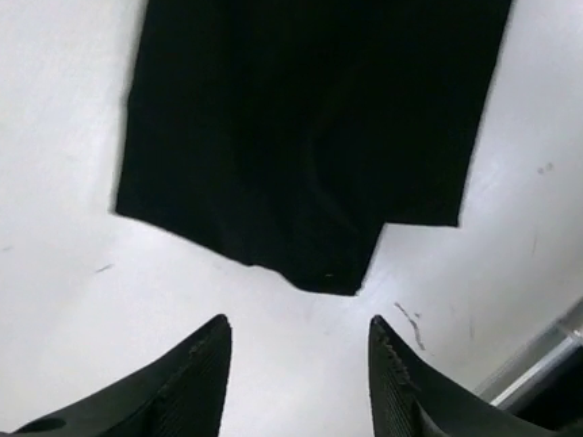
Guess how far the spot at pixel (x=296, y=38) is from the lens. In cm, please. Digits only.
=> 27.1
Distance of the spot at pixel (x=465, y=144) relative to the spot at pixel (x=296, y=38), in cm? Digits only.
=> 10.6
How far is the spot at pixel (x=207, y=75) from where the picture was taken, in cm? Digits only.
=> 27.4
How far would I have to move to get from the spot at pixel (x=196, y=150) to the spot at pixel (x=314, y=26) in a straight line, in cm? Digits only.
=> 8.6
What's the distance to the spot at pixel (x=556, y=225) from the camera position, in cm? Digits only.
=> 30.9
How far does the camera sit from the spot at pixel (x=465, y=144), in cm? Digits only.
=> 29.1
